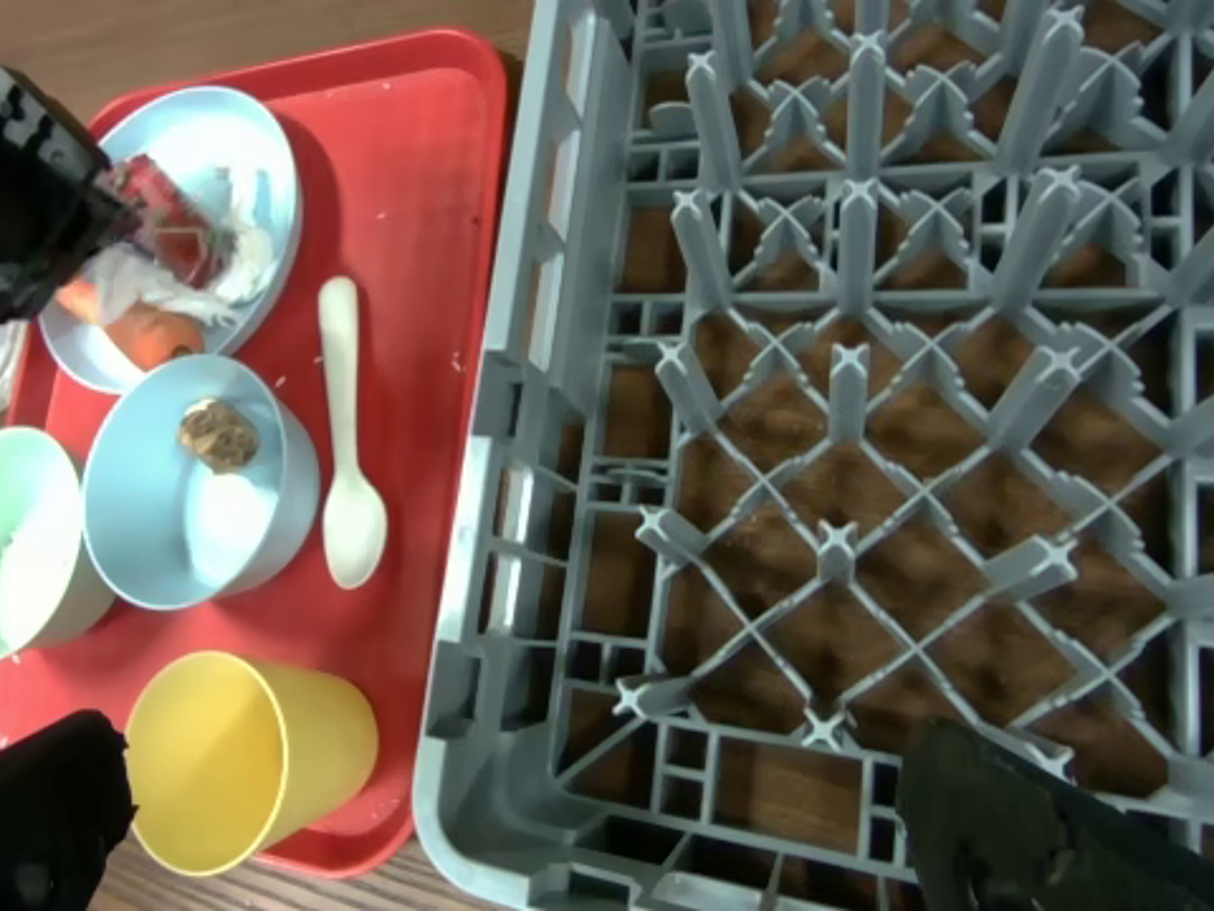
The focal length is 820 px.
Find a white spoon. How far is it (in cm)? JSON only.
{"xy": [352, 514], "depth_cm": 38.1}
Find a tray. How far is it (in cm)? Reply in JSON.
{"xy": [393, 105], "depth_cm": 43.9}
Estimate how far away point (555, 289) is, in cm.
30.5
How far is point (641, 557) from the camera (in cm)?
33.1
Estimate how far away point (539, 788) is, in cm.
30.3
